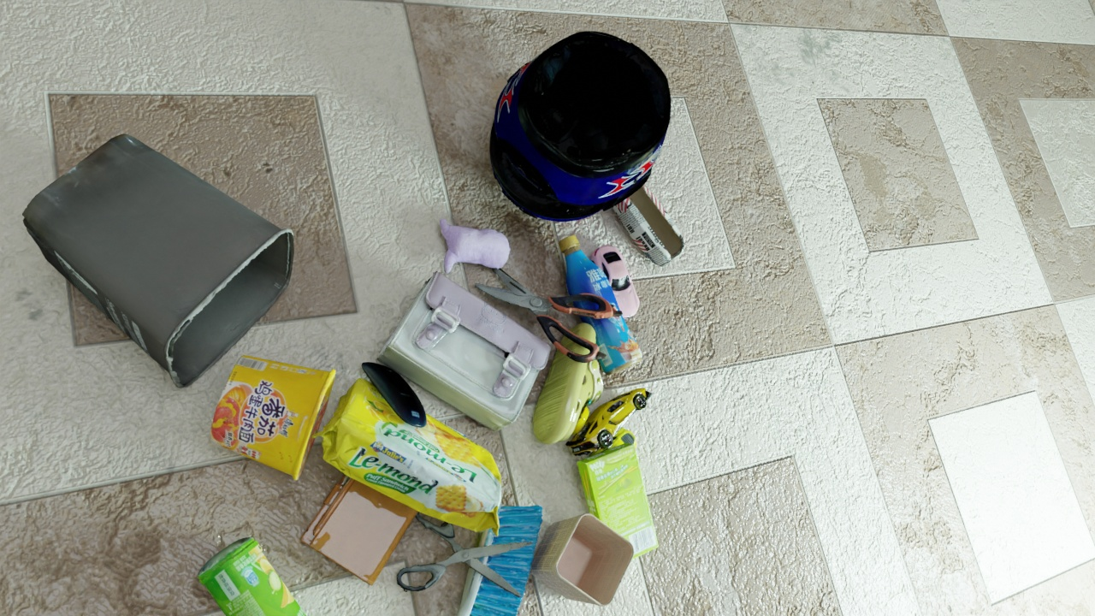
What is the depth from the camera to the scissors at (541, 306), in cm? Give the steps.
Edge pixels: (496, 275), (627, 360)
True size across the line of sight ≈ 22.6 cm
Size in the image = sqrt((627 - 496)^2 + (360 - 275)^2) = 156 px
Focal length ≈ 780 px
Distance from the camera = focal length * true size / size in the image = 780 * 22.6 / 156 = 113.0 cm
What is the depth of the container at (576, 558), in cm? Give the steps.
Edge pixels: (541, 537), (622, 577)
True size across the line of sight ≈ 12.0 cm
Size in the image = sqrt((622 - 541)^2 + (577 - 537)^2) = 90 px
Distance from the camera = focal length * true size / size in the image = 780 * 12.0 / 90 = 104.0 cm
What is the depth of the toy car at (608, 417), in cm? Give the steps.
Edge pixels: (566, 443), (647, 402)
True size across the line of sight ≈ 13.2 cm
Size in the image = sqrt((647 - 566)^2 + (443 - 402)^2) = 91 px
Distance from the camera = focal length * true size / size in the image = 780 * 13.2 / 91 = 113.1 cm
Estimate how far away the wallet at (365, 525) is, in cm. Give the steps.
Edge pixels: (381, 493), (337, 564)
True size across the line of sight ≈ 10.4 cm
Size in the image = sqrt((381 - 337)^2 + (564 - 493)^2) = 84 px
Distance from the camera = focal length * true size / size in the image = 780 * 10.4 / 84 = 96.6 cm
